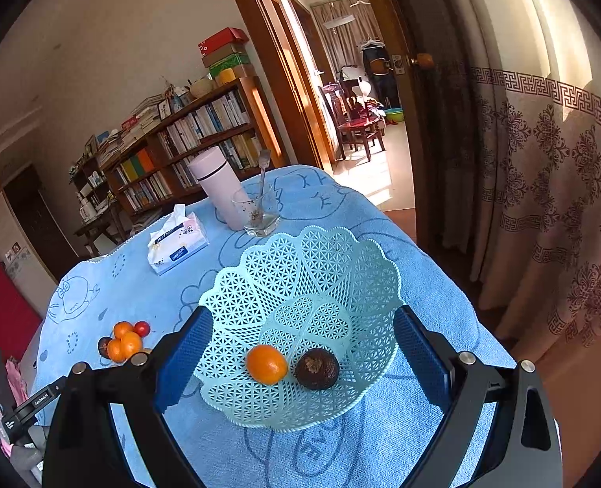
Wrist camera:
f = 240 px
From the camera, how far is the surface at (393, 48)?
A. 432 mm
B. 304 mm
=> A
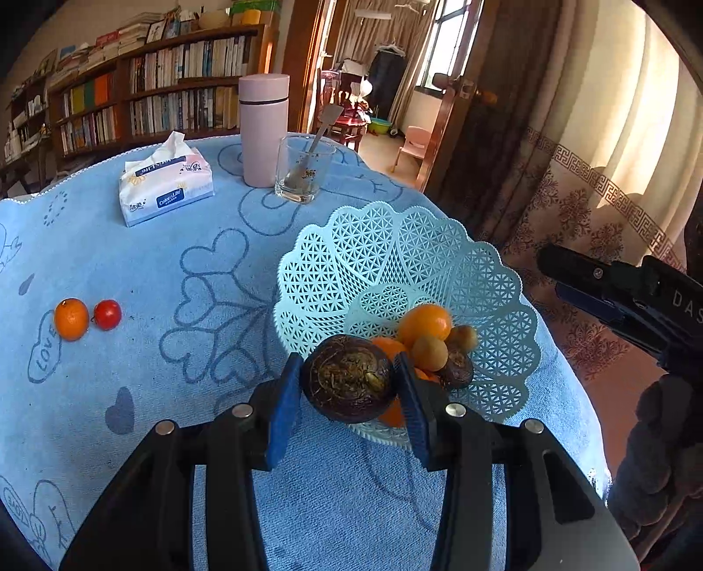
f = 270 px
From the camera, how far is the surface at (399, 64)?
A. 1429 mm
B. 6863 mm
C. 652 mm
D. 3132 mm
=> D
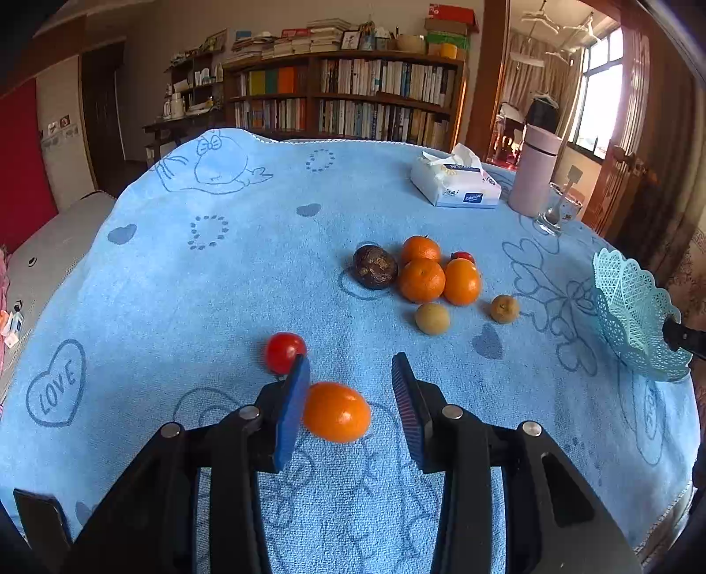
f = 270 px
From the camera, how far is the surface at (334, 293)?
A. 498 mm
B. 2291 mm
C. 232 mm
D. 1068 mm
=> C
